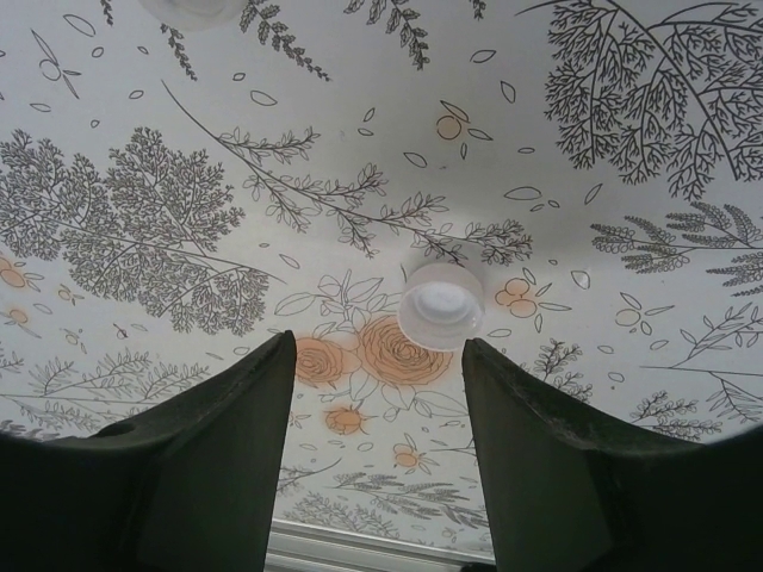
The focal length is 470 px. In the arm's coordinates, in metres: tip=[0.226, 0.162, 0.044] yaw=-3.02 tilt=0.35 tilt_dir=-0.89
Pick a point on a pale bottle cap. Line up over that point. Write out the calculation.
Pale bottle cap: pixel (441, 305)
Where the gripper would land: (397, 286)
Gap right in the picture ~ 0.017 m
Gap up in the picture ~ -0.001 m
Picture right, in the arm's axes = (cos(yaw), sin(yaw)) = (cos(-3.02), sin(-3.02)) = (-0.993, -0.121)
Picture up, in the arm's axes = (-sin(yaw), cos(yaw)) = (0.121, -0.993)
Move = gap right * picture right + gap up * picture up = 0.017 * (-0.993, -0.121) + (-0.001) * (0.121, -0.993) = (-0.017, -0.001) m
Goal = tip + move = (0.226, 0.162) + (-0.017, -0.001) = (0.209, 0.161) m
Distance to move = sqrt((-0.017)**2 + (-0.001)**2) = 0.017 m
Already lined up (within 0.02 m)? 0.017 < 0.02, so yes
